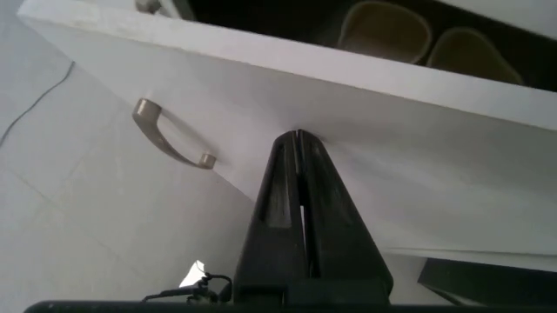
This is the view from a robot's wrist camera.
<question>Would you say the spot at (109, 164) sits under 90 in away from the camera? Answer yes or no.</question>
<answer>Yes.</answer>
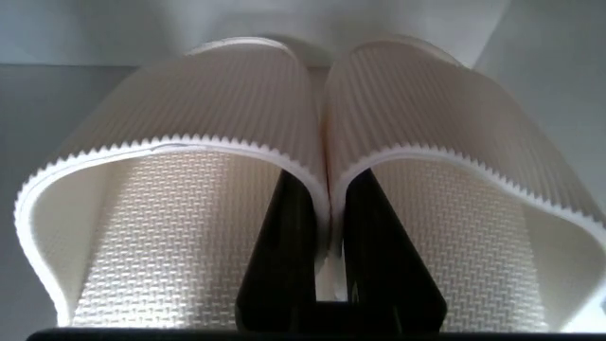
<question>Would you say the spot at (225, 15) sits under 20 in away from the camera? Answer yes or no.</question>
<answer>Yes.</answer>
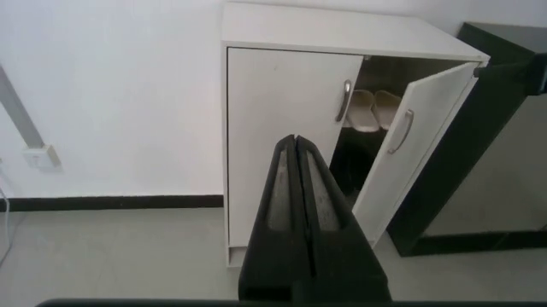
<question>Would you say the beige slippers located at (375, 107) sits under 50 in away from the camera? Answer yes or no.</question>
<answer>Yes.</answer>
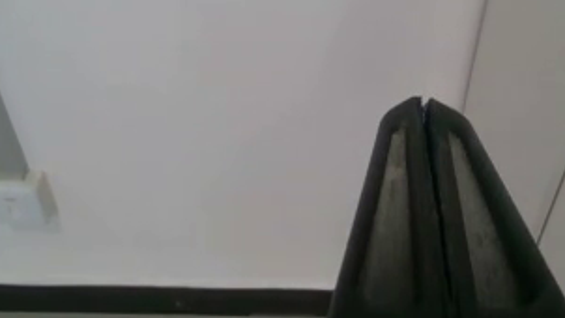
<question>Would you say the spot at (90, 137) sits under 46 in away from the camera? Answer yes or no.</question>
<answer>Yes.</answer>
